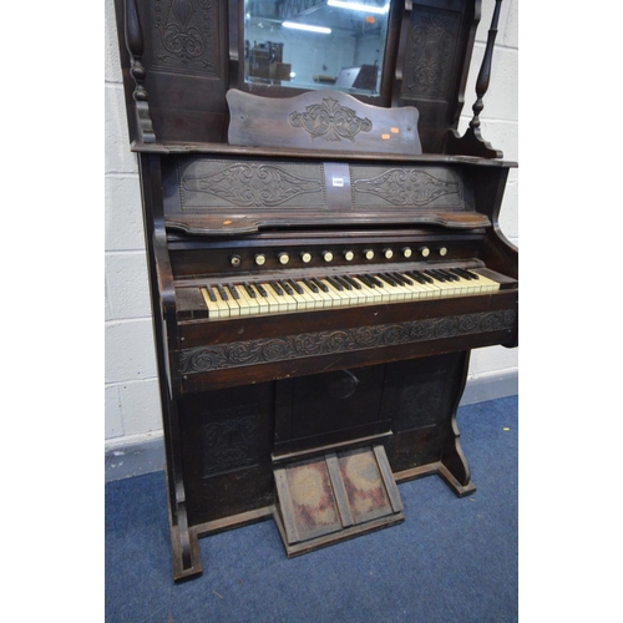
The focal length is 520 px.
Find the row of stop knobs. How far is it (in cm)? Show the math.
Pixel: (347, 254)
Endpoints: (232, 259), (446, 249)
Apparent span = sqrt((446 - 232)^2 + (259 - 249)^2) = 214 px
Actual span ≈ 62.5 cm
Distance from the camera = focal length * actual span / apparent span = 520 * 62.5 / 214 = 151.9 cm
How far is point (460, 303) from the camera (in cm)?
144.7
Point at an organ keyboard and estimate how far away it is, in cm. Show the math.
Pixel: (340, 289)
Endpoints: (203, 299), (497, 282)
Apparent span = sqrt((497 - 203)^2 + (299 - 282)^2) = 294 px
Actual span ≈ 77.9 cm
Distance from the camera = focal length * actual span / apparent span = 520 * 77.9 / 294 = 137.8 cm
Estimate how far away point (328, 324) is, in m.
1.31
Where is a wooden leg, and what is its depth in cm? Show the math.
Pixel: (455, 451)
Endpoints: (456, 494), (467, 350)
Apparent span = sqrt((467 - 456)^2 + (494 - 350)^2) = 144 px
Actual span ≈ 55.0 cm
Distance from the camera = focal length * actual span / apparent span = 520 * 55.0 / 144 = 198.6 cm
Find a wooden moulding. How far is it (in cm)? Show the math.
Pixel: (322, 122)
Endpoints: (229, 112), (416, 132)
Apparent span = sqrt((416 - 229)^2 + (132 - 112)^2) = 188 px
Actual span ≈ 55.1 cm
Distance from the camera = focal length * actual span / apparent span = 520 * 55.1 / 188 = 152.4 cm
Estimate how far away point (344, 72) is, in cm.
166.3
